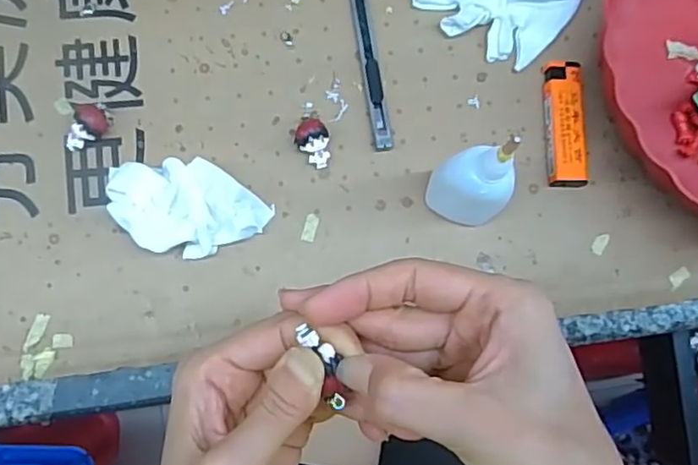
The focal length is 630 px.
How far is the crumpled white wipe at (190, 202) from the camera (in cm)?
37.2
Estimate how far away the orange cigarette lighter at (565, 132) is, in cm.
39.6
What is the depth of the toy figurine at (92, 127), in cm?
37.3
